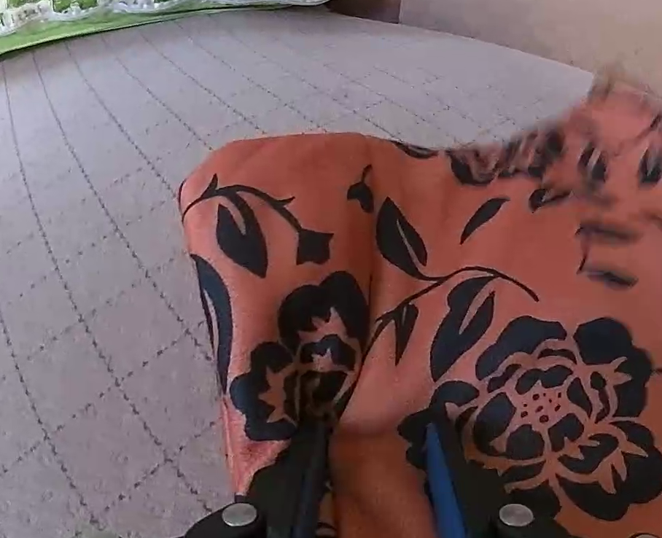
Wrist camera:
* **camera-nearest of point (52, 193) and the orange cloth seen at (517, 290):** the orange cloth seen at (517, 290)
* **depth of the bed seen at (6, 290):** 0.170m
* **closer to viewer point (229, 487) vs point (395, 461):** point (395, 461)
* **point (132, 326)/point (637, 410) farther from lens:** point (132, 326)
